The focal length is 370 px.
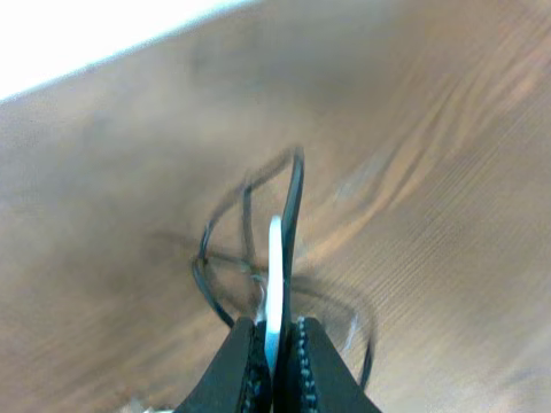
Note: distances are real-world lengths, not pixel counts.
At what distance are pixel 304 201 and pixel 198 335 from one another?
151 millimetres

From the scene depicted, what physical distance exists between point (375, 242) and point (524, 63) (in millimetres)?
358

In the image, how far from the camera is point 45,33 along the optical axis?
14.93 inches

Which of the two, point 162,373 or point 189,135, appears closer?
point 162,373

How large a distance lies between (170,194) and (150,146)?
58 mm

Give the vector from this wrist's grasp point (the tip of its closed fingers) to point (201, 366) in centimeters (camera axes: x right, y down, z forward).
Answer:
(-5.5, 8.5, 18.1)

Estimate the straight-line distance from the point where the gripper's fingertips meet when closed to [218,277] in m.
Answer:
0.221

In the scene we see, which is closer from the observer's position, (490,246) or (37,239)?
(37,239)

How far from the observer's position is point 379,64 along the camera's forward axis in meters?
0.454

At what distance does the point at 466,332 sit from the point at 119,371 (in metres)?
0.277

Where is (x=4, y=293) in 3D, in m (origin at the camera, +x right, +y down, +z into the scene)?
(-0.208, 0.066, 0.285)

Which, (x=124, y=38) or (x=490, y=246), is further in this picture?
(x=124, y=38)

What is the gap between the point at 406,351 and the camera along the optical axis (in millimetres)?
297

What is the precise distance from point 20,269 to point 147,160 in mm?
137

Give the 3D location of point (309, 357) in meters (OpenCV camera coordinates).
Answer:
(0.007, 0.029, 0.072)

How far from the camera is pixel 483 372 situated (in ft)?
0.971

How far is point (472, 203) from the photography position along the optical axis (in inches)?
14.63

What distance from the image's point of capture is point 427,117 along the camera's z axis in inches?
16.57

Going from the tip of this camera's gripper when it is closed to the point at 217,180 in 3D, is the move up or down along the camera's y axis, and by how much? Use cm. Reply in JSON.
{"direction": "up", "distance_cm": 5.8}

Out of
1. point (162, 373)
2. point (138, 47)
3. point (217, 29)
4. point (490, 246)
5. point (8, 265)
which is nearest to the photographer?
point (162, 373)

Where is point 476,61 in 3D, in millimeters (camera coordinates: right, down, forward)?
(262, -189, 478)

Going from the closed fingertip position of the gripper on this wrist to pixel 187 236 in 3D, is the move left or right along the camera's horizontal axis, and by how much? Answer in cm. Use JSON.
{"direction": "left", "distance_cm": 7.6}

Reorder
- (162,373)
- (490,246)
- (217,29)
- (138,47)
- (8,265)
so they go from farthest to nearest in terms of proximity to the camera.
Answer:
1. (217,29)
2. (138,47)
3. (490,246)
4. (8,265)
5. (162,373)

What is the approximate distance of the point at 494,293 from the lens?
0.329m

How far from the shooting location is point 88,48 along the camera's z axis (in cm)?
41.3

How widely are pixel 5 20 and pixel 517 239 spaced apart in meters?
0.529

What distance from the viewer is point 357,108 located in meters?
0.416
